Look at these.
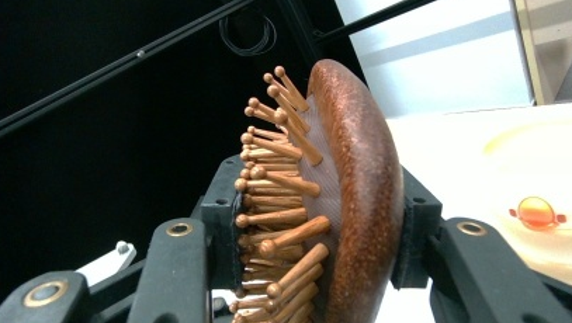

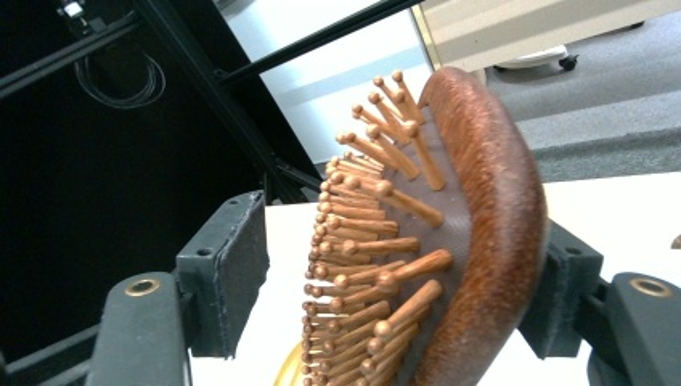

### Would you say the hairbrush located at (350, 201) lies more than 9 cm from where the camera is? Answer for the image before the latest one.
No

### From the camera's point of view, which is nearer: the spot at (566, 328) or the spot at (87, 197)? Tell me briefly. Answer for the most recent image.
The spot at (566, 328), it seems.

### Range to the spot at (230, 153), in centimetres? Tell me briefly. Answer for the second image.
Close to 153.4 cm.

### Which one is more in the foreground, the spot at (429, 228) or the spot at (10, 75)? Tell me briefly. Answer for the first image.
Should be the spot at (429, 228).

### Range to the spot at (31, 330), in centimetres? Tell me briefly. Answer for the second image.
Somewhere near 99.4 cm.

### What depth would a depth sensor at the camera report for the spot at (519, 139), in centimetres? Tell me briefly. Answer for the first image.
About 23.4 cm from the camera.

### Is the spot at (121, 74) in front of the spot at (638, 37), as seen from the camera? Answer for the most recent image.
Yes

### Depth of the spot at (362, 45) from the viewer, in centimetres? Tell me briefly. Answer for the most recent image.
I'd estimate 128.4 cm.

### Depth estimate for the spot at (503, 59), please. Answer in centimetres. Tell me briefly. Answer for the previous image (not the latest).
I'd estimate 122.5 cm.

